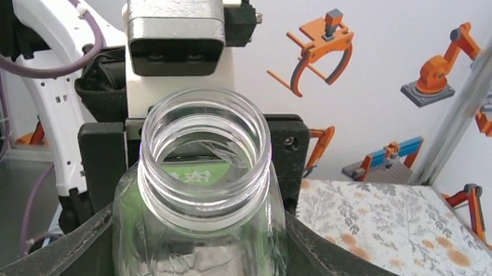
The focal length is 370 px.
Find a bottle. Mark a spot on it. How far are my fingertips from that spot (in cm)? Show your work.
Where the fingertips would meet: pixel (198, 213), depth ~ 14.9 cm
Bottle: pixel (199, 218), depth ~ 11.3 cm
Ahead = object depth - fingertip depth = 11.3 - 14.9 = -3.6 cm
Right of the fingertips ~ 0.1 cm
Down from the fingertips ~ -0.3 cm
Distance = sqrt(ahead**2 + right**2 + down**2) = sqrt((-3.6)**2 + 0.1**2 + (-0.3)**2) = 3.6 cm
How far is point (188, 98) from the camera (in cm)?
12.9
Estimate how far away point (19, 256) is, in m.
0.587
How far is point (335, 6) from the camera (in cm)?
69.1
